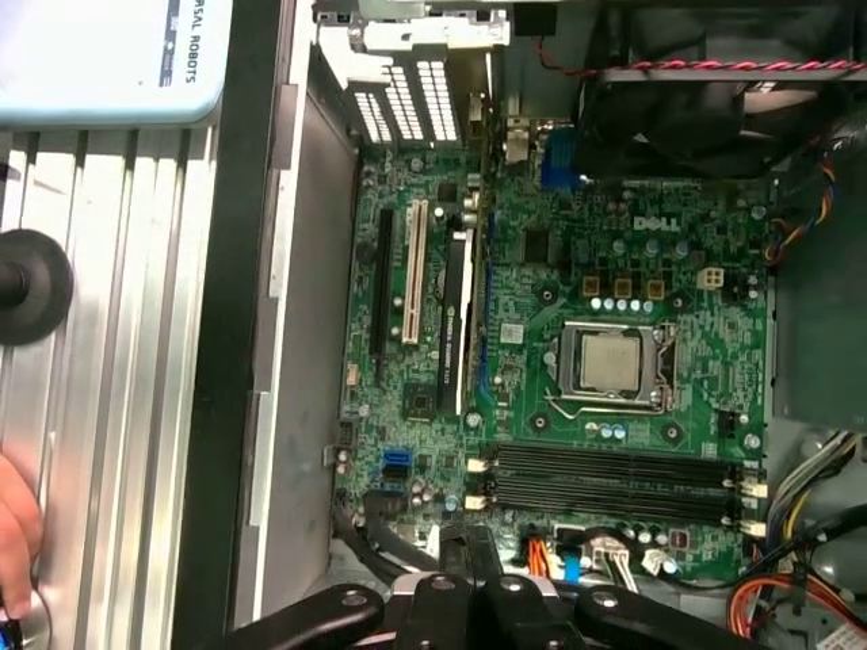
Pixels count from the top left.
The CPU socket — how wide is it in reality? (Unit: mm)

approx. 49 mm

Along the viewing direction, how far away is the CPU socket? (Unit: mm)

approx. 308 mm

How long is the CPU socket, measured along its longest visible side? (Unit: mm)

approx. 69 mm

